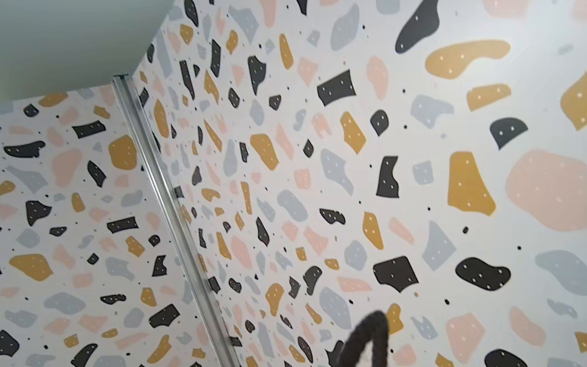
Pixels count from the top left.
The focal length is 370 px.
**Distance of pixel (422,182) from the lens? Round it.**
Approximately 34 cm.

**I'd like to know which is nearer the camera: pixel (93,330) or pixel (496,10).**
Pixel (496,10).

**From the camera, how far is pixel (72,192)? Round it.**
Approximately 76 cm.

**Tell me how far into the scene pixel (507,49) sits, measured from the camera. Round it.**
Approximately 27 cm.

